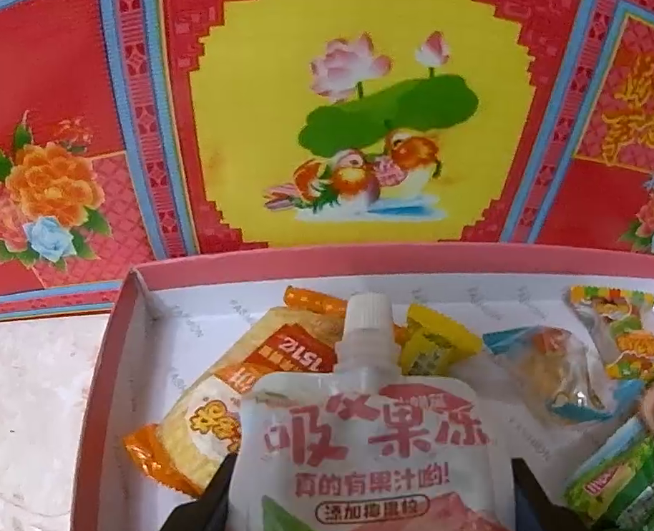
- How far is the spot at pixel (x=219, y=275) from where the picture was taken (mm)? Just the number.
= 177
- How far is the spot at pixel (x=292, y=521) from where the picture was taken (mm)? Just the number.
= 83
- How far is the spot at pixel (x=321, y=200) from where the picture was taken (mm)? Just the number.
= 166
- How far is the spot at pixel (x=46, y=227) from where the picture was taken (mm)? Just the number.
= 157
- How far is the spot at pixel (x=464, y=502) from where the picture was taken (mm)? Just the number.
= 86
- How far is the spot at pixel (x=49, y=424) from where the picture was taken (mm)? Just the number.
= 149
